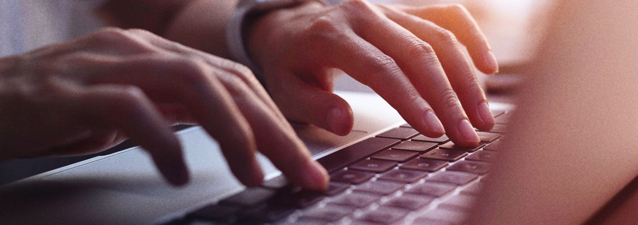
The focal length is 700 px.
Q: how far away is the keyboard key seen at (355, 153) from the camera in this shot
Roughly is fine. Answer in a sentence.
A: I'd estimate 436 mm.
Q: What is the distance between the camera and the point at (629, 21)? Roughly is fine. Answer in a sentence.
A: The camera is 321 mm from the point at (629, 21).
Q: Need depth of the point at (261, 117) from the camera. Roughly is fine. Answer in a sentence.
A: That's 385 mm.
